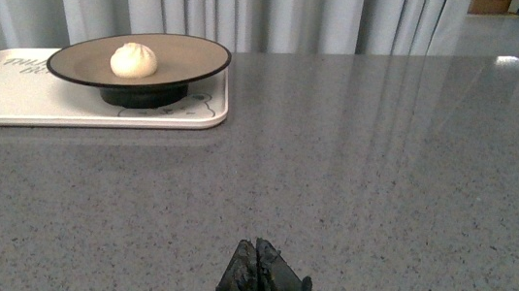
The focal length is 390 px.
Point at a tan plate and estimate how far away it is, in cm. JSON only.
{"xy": [188, 59], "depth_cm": 53.6}
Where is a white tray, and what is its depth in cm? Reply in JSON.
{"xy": [10, 88], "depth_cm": 51.8}
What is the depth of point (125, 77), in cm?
47.8
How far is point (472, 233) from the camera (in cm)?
28.3
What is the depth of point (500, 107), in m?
0.49
